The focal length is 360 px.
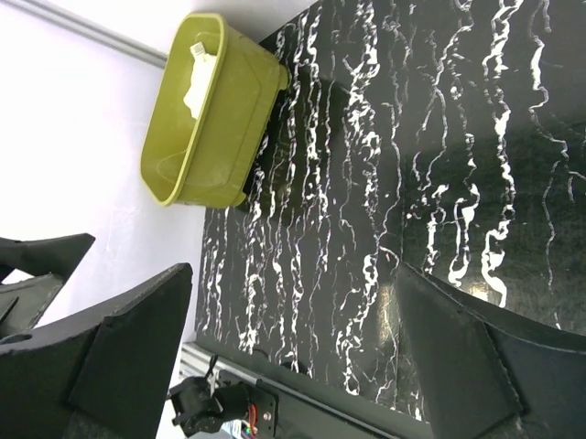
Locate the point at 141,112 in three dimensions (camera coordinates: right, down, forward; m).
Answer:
(-0.385, -0.277, 0.883)

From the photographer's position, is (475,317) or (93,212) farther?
(93,212)

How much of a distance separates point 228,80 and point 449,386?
64.6 centimetres

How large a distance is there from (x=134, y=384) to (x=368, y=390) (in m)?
0.47

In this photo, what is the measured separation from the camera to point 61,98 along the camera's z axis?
77.3 centimetres

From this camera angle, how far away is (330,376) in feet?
1.82

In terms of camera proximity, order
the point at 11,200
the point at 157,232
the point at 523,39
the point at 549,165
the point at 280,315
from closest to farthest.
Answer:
the point at 549,165 < the point at 523,39 < the point at 280,315 < the point at 11,200 < the point at 157,232

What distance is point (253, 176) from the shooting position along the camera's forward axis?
0.79 metres

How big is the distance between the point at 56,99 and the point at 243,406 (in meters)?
0.75

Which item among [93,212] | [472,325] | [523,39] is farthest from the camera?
[93,212]

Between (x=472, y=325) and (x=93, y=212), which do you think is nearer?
(x=472, y=325)

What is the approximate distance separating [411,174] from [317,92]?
27.3 centimetres

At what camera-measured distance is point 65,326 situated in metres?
0.08

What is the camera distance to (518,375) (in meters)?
0.07

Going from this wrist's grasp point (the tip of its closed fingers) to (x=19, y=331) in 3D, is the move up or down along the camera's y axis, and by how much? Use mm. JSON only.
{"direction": "down", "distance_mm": 74}

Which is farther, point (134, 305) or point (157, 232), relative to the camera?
point (157, 232)

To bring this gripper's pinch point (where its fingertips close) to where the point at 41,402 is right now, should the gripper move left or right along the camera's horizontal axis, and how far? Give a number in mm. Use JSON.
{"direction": "left", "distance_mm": 44}

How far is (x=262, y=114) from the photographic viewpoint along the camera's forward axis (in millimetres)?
726

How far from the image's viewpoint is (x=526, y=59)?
0.40 m

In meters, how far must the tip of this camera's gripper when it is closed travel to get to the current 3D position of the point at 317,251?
0.46

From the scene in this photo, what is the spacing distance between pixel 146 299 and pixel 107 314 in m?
0.01

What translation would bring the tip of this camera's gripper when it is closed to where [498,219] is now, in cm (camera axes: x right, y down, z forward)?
(22.9, -2.3, 25.2)

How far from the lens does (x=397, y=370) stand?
46.9 cm

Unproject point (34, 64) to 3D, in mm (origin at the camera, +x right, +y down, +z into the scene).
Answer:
(-549, -333, 742)

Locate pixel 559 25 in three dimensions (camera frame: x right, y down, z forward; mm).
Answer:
(282, -213, 380)

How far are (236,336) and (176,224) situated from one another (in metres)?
0.35

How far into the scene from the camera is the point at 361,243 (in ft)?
1.78
